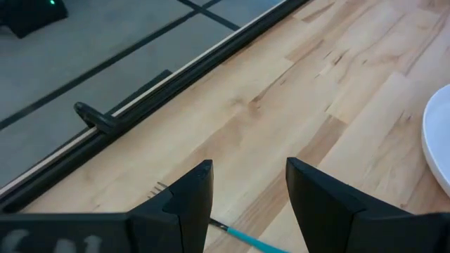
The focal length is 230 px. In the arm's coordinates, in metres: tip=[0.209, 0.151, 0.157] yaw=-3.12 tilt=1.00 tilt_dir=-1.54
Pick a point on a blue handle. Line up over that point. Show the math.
Blue handle: at (242, 236)
Spot straight below the gripper: (241, 240)
Error right in the picture ≈ 0.002 m
Error up in the picture ≈ 0.004 m
Picture right, in the arm's axes = (cos(yaw), sin(yaw)) = (cos(-3.12), sin(-3.12)) = (-1.000, -0.022)
Picture up, in the arm's axes = (-sin(yaw), cos(yaw)) = (0.022, -1.000)
Move = error right × picture right + error up × picture up = 0.002 × (-1.000, -0.022) + 0.004 × (0.022, -1.000) = (-0.002, -0.004) m
Goal = tip + move = (0.209, 0.151) + (-0.002, -0.004) = (0.207, 0.147) m
Distance to move = √((-0.002)² + (-0.004)²) = 0.004 m
Lined up before moving (within 0.02 m)? 0.004 < 0.02, so yes
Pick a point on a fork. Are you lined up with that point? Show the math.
Fork: at (255, 242)
Spot straight below the gripper: (241, 240)
Error right in the picture ≈ 0.015 m
Error up in the picture ≈ -0.002 m
Picture right, in the arm's axes = (cos(yaw), sin(yaw)) = (cos(-3.12), sin(-3.12)) = (-1.000, -0.022)
Picture up, in the arm's axes = (-sin(yaw), cos(yaw)) = (0.022, -1.000)
Move = error right × picture right + error up × picture up = 0.015 × (-1.000, -0.022) + (-0.002) × (0.022, -1.000) = (-0.015, 0.002) m
Goal = tip + move = (0.209, 0.151) + (-0.015, 0.002) = (0.194, 0.153) m
Distance to move = √((-0.015)² + 0.002²) = 0.015 m
Lined up (within 0.02 m)? 0.015 < 0.02, so yes
